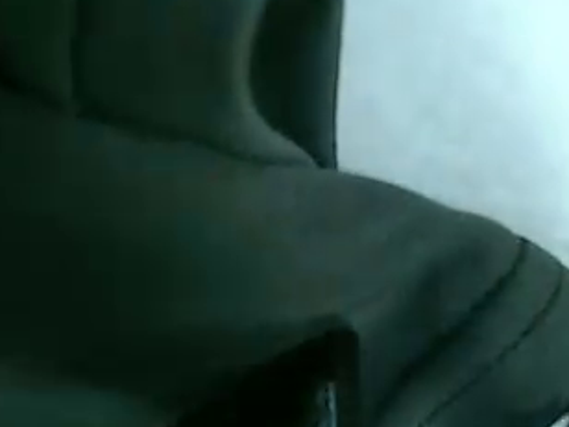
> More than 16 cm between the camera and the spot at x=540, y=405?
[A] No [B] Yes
A
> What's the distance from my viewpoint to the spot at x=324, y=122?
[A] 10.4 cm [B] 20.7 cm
A
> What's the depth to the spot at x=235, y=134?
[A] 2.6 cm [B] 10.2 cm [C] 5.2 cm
B
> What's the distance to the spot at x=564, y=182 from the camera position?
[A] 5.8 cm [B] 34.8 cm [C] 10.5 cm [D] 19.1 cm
C
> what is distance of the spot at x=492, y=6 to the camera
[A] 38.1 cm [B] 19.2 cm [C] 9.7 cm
C
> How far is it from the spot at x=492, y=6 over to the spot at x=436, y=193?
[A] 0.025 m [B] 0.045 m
A
